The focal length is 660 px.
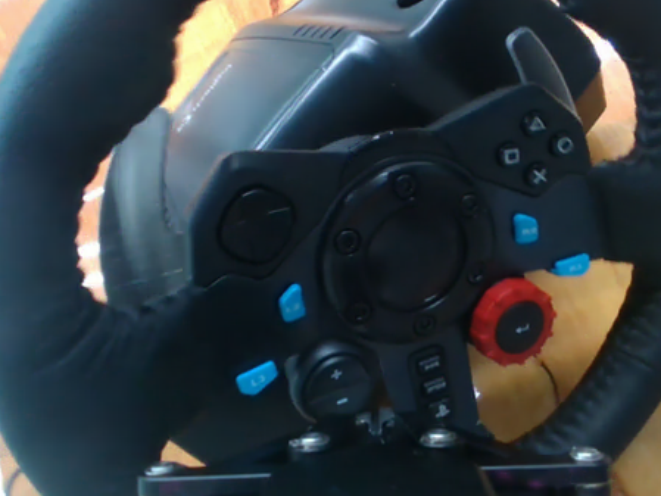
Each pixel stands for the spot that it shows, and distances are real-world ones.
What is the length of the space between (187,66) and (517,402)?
356 millimetres

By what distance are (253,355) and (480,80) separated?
141mm

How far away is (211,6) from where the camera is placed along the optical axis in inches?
21.31

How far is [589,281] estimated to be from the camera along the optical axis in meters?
0.360

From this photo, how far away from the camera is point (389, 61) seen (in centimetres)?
24.2

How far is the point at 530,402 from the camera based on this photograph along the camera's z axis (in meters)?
0.357

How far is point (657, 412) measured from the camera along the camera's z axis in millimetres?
332

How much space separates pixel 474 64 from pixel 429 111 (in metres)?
0.026

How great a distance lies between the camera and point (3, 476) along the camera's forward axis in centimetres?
49.1

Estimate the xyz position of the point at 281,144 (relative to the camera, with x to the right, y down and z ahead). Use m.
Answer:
(-0.017, -0.037, 0.243)

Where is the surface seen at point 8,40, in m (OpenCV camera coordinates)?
(-0.291, -0.189, 0.630)

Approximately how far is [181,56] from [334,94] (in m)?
0.332

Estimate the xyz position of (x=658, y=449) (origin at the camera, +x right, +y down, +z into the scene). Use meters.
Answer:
(0.166, 0.102, 0.327)

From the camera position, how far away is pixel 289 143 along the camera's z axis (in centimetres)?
24.3

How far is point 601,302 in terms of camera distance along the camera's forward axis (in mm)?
355

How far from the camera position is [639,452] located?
0.331 m
